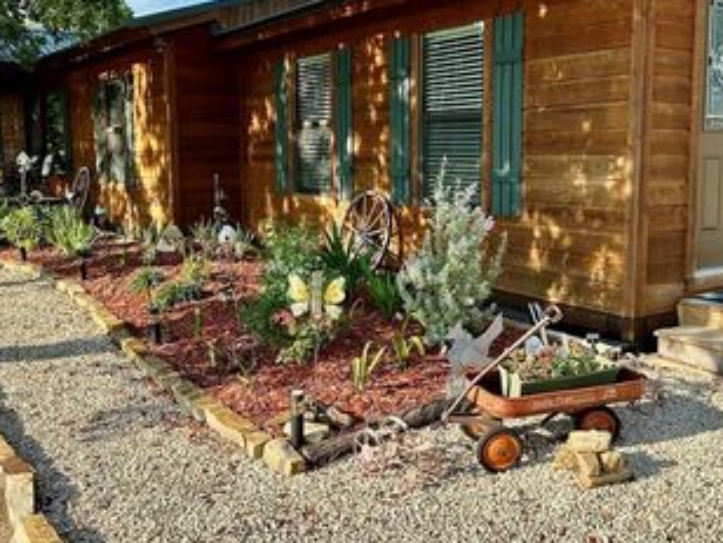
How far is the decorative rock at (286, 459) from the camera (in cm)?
321.1
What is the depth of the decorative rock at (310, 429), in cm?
336.1
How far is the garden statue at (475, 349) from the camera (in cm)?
345.3
